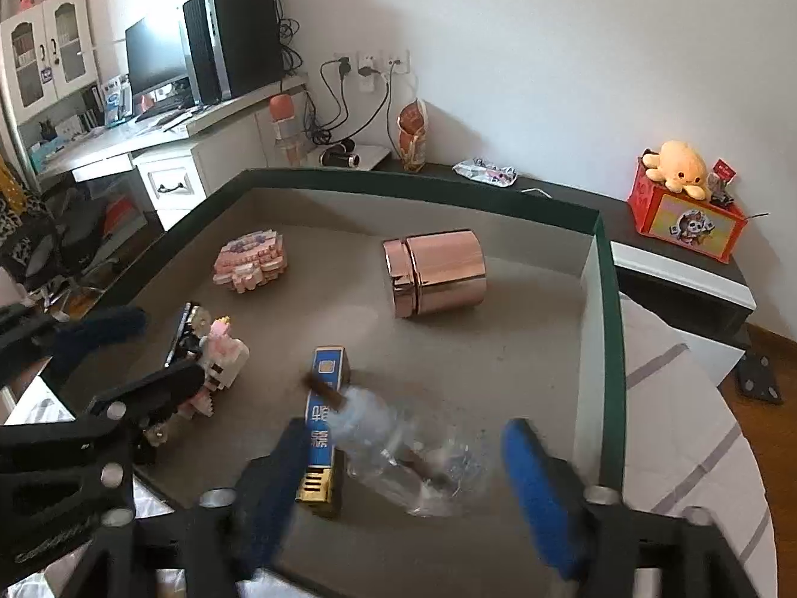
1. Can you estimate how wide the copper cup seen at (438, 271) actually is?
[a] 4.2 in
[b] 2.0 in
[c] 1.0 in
[b] 2.0 in
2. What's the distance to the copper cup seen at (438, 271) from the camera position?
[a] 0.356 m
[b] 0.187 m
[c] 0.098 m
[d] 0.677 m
[b] 0.187 m
